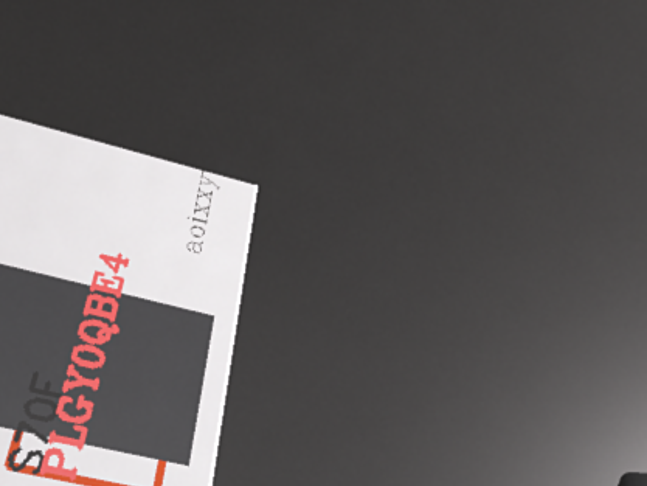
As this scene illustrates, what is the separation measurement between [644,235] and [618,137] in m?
0.053

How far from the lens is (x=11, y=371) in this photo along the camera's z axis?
0.187 metres

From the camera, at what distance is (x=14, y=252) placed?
0.202 metres

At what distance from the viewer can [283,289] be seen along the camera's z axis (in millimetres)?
295

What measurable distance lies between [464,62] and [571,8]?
8.9 centimetres

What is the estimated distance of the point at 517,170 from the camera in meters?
0.366

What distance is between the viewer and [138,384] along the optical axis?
0.643ft

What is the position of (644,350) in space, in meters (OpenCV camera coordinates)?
(0.122, 0.041, 0.337)

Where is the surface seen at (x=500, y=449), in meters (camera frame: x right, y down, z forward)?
(0.059, 0.068, 0.292)

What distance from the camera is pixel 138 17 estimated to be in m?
0.338

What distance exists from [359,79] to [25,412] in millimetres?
221

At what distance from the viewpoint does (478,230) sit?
13.41 inches

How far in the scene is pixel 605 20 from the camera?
447mm
